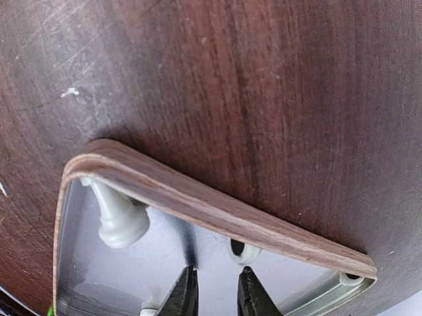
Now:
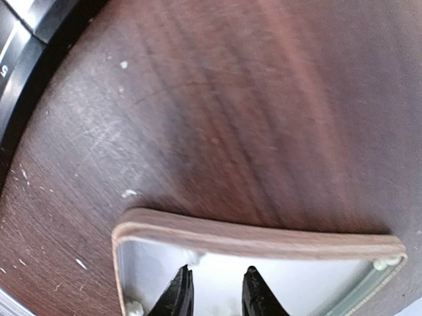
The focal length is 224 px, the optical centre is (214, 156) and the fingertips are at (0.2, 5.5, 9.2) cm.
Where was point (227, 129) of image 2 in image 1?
[225, 29]
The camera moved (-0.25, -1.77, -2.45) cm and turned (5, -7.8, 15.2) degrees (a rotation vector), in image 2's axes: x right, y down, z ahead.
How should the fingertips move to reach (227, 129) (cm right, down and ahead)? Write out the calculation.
Match in image 1: (225, 29)
Lens distortion: too large to triangulate
Depth ≈ 7.5 cm
Right of the camera = (x − centre x) × depth ÷ focal length = (227 − 214) × 7.5 ÷ 224 = 0.4 cm
Down from the camera = (y − centre y) × depth ÷ focal length = (129 − 156) × 7.5 ÷ 224 = -0.9 cm
Offset = (right, down, depth) − fingertips = (0.4, -0.9, 7.5) − (0.2, 5.5, 9.2) = (0.2, -6.4, -1.7) cm
Would the fingertips close on that exact spot? no
